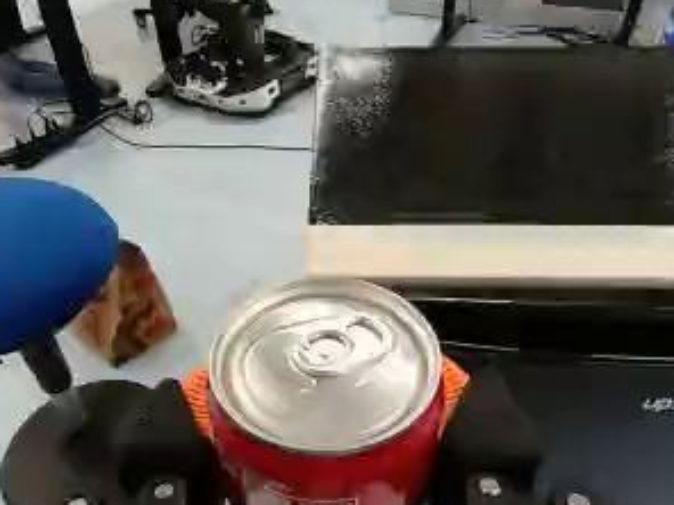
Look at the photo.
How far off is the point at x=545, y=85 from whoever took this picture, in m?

0.531 m, roughly.

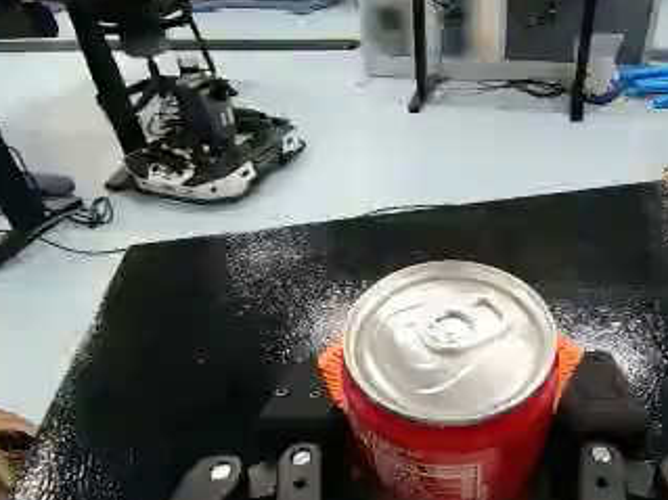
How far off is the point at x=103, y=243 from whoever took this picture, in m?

1.994 m, roughly.

